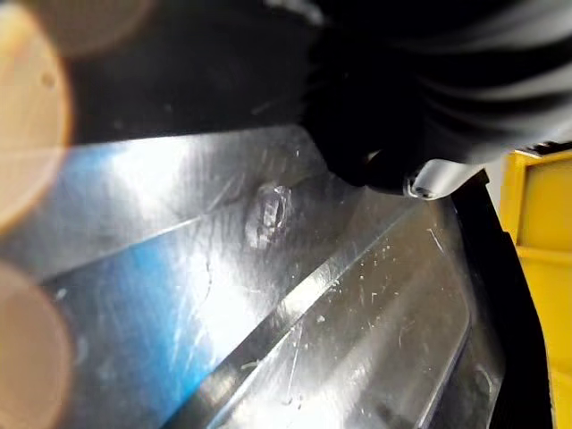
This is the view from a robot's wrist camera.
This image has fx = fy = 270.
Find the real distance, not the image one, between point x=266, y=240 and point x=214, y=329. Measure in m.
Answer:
0.030m
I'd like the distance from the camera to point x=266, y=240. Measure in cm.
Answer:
8.7cm
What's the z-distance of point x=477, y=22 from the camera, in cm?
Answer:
5.2cm
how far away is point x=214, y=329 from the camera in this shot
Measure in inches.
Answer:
2.8in
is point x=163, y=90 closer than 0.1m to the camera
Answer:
Yes
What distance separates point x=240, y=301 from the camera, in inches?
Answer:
3.0in
